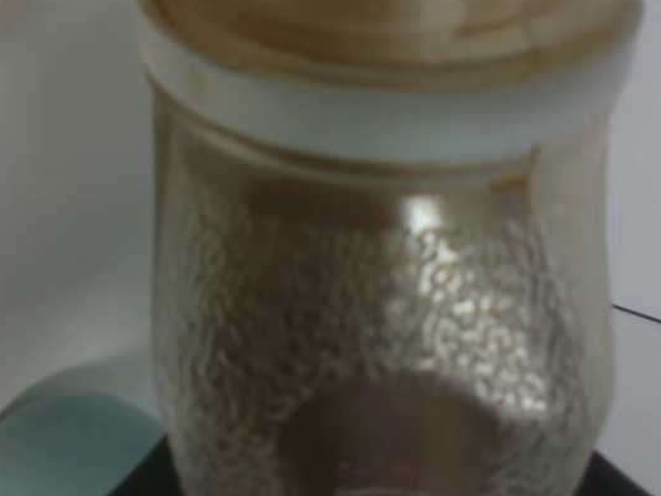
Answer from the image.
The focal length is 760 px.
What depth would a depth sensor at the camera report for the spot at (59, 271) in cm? About 22.4 cm
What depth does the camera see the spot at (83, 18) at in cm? About 20.0 cm
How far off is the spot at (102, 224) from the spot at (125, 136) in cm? About 2.7 cm
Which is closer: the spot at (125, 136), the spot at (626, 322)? The spot at (125, 136)
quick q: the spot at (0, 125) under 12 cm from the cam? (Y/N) N
